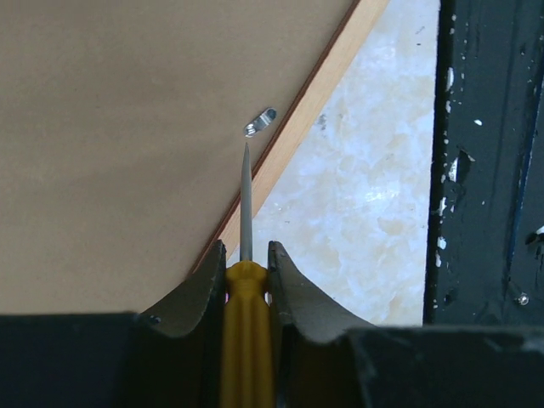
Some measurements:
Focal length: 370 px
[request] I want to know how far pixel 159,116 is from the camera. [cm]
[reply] 21.7 centimetres
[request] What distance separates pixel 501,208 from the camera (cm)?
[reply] 29.1 centimetres
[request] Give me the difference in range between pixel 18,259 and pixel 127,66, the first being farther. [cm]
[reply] 3.6 centimetres
